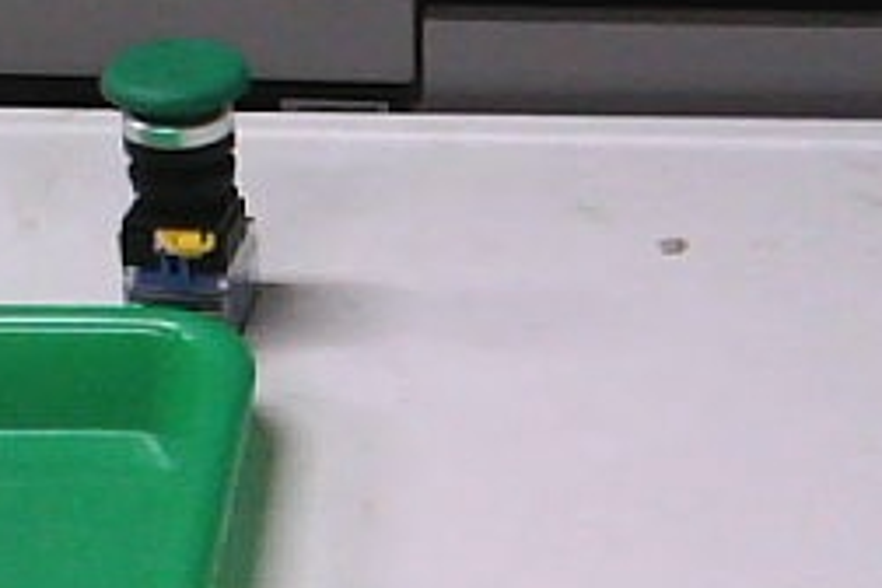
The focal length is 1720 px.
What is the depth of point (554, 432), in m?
0.44
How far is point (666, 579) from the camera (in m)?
0.39
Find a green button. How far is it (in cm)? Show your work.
Location: (180, 82)
Opposite edges: (103, 80), (246, 80)
Apparent size = 246 - 103 = 143 px
Real size: about 3.6 cm
Distance = focal length * real size / apparent size = 1720 * 3.6 / 143 = 43.3 cm
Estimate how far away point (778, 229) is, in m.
0.53
